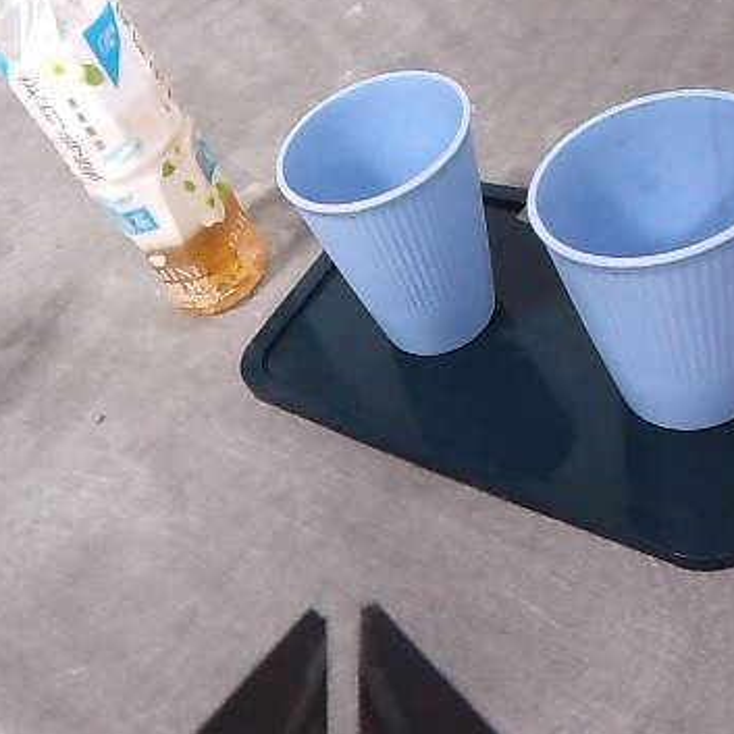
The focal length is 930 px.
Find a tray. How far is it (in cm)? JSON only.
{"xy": [518, 412], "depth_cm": 40.7}
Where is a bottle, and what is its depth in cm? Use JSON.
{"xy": [69, 55], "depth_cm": 40.0}
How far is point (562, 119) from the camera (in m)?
0.52
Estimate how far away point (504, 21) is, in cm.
59.5
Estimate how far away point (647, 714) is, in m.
0.32
